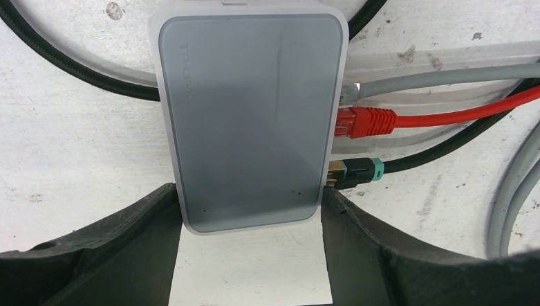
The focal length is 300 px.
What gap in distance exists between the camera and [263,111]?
11.5 centimetres

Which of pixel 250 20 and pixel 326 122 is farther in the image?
pixel 326 122

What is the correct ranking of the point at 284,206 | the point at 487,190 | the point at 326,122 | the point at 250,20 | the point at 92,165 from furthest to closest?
1. the point at 487,190
2. the point at 92,165
3. the point at 284,206
4. the point at 326,122
5. the point at 250,20

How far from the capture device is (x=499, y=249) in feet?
0.758

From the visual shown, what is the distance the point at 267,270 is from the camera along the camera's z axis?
23.1 cm

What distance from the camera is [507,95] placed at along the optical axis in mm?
164

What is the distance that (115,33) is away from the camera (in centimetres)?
13.1

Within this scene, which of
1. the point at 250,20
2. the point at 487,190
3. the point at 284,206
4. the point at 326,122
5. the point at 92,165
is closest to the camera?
the point at 250,20

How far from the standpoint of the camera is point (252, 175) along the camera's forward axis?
13.0 cm

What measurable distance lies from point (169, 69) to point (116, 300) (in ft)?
0.237

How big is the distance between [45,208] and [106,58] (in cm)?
11.2

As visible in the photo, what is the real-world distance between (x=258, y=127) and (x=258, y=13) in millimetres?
41

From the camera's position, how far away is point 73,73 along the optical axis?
0.135 metres

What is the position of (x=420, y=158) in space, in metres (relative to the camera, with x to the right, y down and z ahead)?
(0.082, 0.003, 0.166)

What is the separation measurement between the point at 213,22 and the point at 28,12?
92mm

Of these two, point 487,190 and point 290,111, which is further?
point 487,190

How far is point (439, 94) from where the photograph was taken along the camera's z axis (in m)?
0.161

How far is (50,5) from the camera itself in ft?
0.405

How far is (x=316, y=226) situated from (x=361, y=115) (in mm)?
96

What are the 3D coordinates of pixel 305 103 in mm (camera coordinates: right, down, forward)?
(14, -19, 117)

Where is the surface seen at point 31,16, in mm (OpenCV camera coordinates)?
(-103, -59, 125)

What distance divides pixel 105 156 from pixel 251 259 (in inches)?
4.93

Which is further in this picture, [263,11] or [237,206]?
[237,206]
